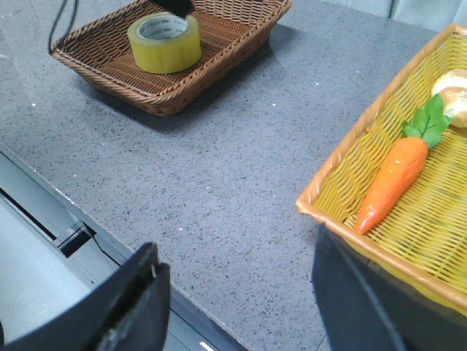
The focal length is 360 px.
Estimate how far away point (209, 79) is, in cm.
52.3
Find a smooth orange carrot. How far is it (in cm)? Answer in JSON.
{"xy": [394, 178], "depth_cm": 37.9}
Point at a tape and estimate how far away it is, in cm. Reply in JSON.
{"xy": [164, 42], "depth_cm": 53.2}
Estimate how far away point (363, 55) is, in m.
0.606
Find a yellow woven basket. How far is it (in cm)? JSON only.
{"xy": [344, 183], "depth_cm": 37.0}
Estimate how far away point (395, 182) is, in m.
0.377
